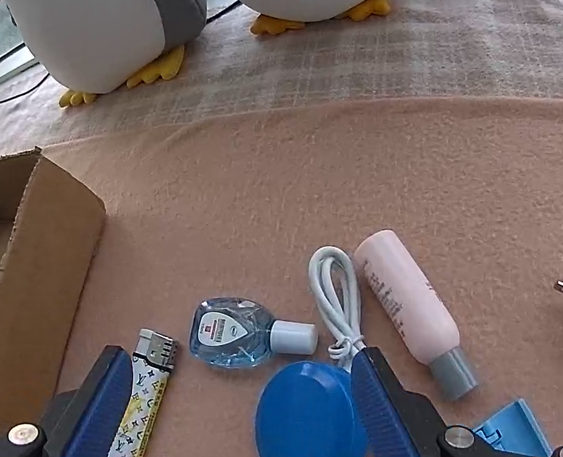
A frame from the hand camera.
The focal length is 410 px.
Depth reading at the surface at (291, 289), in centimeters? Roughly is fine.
The camera is separated from the surface at (291, 289) by 19 centimeters.

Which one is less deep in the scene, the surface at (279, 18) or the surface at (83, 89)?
The nearer to the camera, of the surface at (279, 18) and the surface at (83, 89), is the surface at (279, 18).

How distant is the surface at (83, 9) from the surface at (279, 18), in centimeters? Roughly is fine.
Between the surface at (279, 18) and the surface at (83, 9), the distance is 15 centimeters.

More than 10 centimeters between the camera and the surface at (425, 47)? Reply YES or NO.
YES.

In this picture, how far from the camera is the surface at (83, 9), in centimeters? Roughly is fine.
Looking through the camera, the surface at (83, 9) is about 26 centimeters away.

